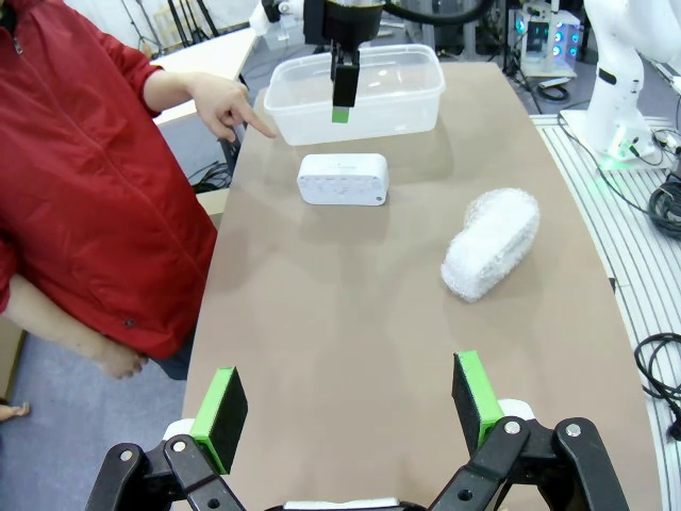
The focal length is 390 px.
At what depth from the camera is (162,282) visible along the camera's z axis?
1.934 feet

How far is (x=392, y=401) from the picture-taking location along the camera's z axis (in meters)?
0.43

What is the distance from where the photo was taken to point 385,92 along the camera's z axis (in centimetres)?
79.0

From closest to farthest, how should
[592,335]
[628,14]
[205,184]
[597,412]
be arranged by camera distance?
[597,412], [592,335], [628,14], [205,184]

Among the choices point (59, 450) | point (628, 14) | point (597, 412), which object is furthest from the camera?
point (59, 450)

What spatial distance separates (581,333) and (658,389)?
0.744 feet

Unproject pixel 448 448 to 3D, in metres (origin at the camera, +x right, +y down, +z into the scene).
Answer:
(0.118, 0.209, 0.387)

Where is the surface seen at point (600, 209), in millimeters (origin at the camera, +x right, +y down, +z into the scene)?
(545, -111, 687)

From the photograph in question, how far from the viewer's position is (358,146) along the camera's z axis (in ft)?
2.29

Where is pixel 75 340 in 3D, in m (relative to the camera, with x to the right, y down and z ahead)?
(-0.423, 0.124, 0.501)

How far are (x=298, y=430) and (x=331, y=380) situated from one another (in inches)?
2.90

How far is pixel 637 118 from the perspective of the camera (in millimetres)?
687

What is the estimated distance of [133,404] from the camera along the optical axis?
1.41 m

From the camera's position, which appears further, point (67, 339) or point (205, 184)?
point (205, 184)

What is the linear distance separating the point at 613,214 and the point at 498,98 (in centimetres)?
35.0

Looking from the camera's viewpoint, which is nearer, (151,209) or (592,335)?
(592,335)

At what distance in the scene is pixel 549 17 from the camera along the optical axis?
6.329 feet

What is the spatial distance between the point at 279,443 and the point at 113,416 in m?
1.42

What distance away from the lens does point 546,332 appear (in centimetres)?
44.1

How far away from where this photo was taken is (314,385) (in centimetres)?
45.7

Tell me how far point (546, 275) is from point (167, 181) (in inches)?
23.73

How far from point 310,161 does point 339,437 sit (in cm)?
40.1

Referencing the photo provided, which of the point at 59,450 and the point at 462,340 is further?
the point at 59,450
